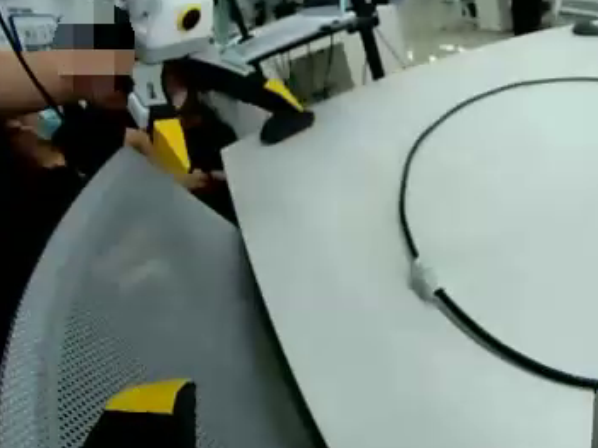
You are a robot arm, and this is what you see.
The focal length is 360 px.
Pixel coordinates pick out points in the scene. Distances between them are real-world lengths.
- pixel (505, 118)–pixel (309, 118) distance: 31.5 centimeters.
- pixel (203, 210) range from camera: 40.8 centimeters.
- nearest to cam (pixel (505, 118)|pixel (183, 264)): Pixel (183, 264).
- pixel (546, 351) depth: 17.9 centimeters.
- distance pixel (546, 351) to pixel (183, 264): 30.0 centimeters.
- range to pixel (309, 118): 59.0 centimeters.
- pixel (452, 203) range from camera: 32.3 centimeters.
